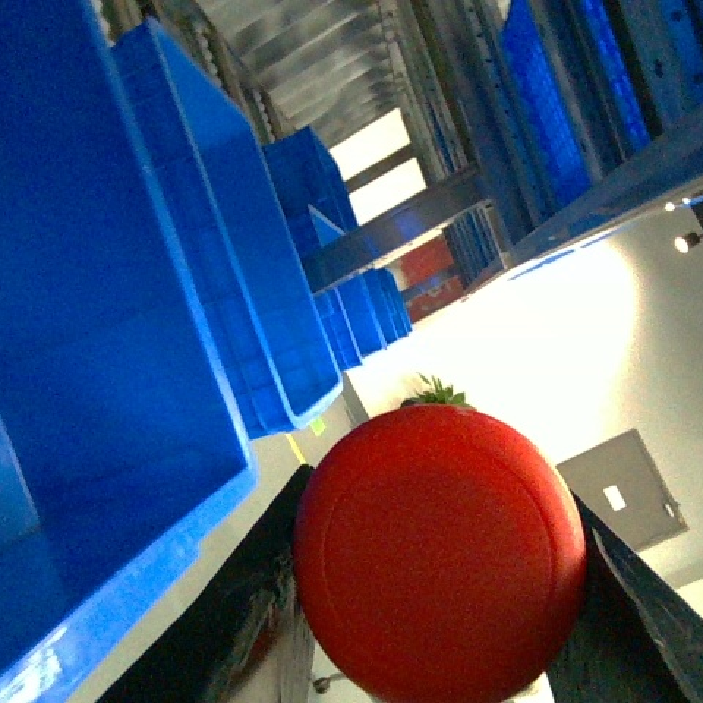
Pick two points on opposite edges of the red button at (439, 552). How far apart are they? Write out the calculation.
Actual span ≈ 3.7 cm
Edge pixels: (295, 552), (585, 552)
Span in the image = 585 - 295 = 290 px
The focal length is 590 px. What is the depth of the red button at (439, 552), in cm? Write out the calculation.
Distance from the camera = focal length · actual span / span in the image = 590 · 3.7 / 290 = 7.5 cm
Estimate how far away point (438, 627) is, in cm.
7.2
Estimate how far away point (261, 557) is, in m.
0.073
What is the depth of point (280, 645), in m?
0.068
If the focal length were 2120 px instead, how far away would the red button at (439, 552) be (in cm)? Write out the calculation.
Distance from the camera = focal length · actual span / span in the image = 2120 · 3.7 / 290 = 27.0 cm
